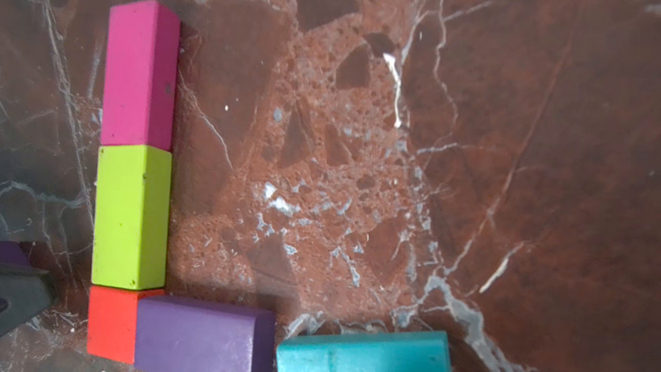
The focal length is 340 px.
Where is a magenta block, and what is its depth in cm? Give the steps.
Pixel: (144, 24)
Opposite edges: (105, 71), (176, 76)
Span in pixels = sqrt((176 - 105)**2 + (76 - 71)**2) = 71 px
Physical span ~ 3.2 cm
Distance = focal length * physical span / span in pixels = 340 * 3.2 / 71 = 15.3 cm
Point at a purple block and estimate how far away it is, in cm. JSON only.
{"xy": [200, 342], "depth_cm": 13.5}
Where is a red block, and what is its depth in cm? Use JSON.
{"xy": [113, 304], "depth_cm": 15.1}
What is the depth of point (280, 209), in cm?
14.2
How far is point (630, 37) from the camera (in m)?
0.103
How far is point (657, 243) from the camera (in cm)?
10.0
